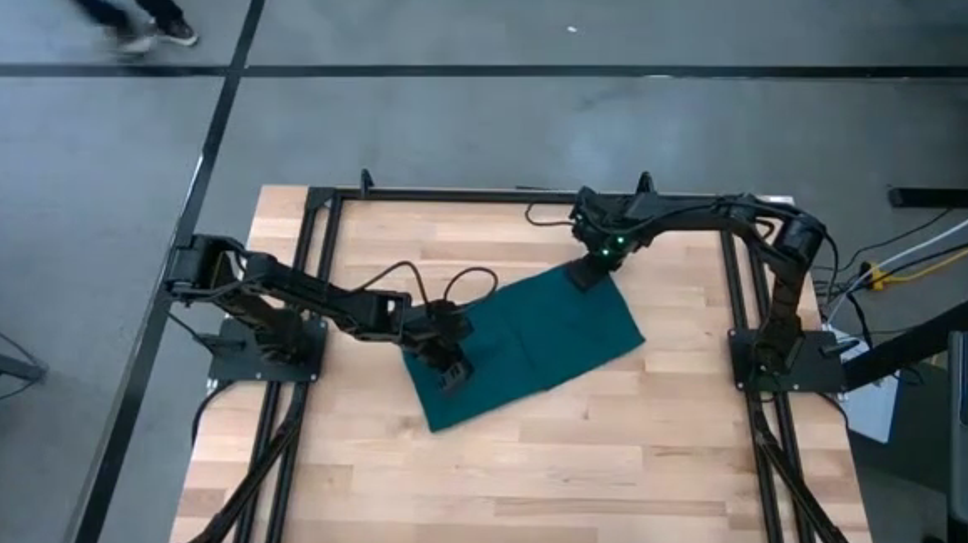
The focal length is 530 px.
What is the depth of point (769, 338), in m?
0.908
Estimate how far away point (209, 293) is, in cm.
67.7
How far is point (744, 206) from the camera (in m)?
0.741
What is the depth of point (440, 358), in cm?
92.8
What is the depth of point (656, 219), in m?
0.853
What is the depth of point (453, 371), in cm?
88.7
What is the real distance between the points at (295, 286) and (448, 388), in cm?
29.7
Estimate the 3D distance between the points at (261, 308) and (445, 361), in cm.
30.7
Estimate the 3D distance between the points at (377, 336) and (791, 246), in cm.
60.8
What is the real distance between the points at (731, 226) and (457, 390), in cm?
49.9
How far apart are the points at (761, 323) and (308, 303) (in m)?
0.740
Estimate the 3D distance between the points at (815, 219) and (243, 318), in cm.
84.7
